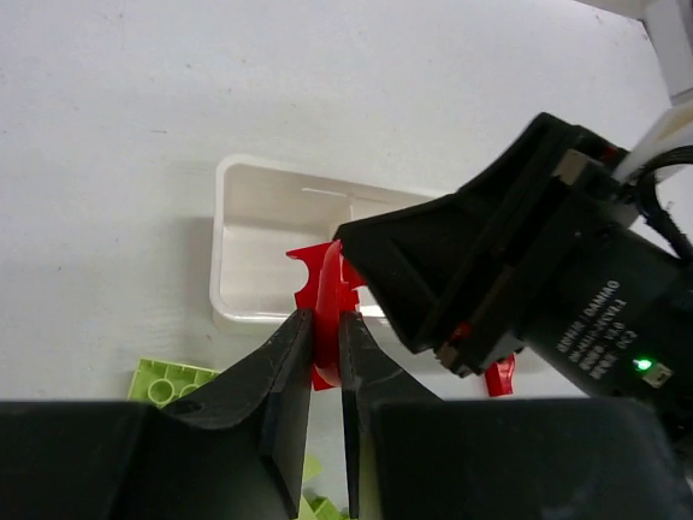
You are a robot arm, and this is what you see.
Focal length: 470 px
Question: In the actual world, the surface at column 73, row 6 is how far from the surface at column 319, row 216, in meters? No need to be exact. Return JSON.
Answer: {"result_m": 0.23}

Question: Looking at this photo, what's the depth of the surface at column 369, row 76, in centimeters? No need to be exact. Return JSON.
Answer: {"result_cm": 43}

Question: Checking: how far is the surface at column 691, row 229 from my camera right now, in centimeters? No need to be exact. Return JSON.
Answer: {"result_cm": 55}

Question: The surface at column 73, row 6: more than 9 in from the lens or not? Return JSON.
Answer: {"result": true}

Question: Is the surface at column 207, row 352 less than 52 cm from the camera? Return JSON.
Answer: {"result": true}

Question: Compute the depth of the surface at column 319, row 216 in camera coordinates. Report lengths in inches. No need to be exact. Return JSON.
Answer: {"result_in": 13}

